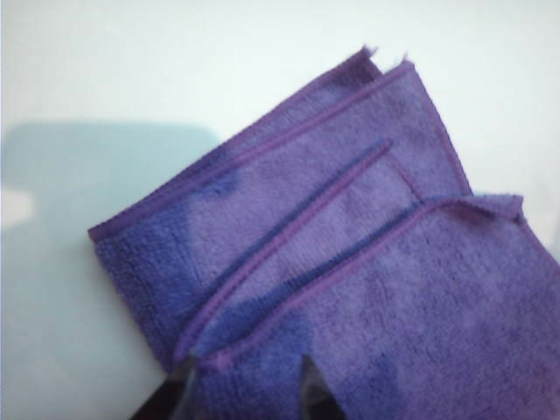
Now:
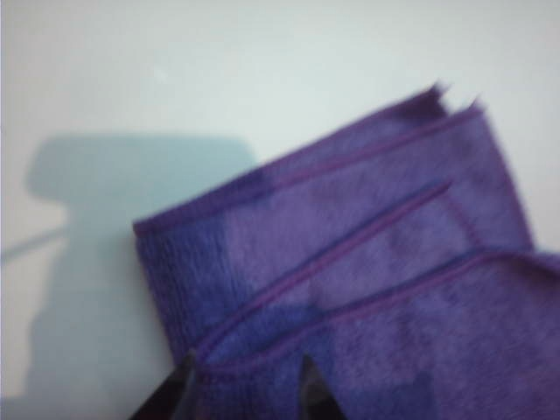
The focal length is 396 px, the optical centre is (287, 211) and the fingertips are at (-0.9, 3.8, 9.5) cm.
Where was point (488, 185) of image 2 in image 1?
[424, 140]
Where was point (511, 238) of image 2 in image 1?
[448, 187]
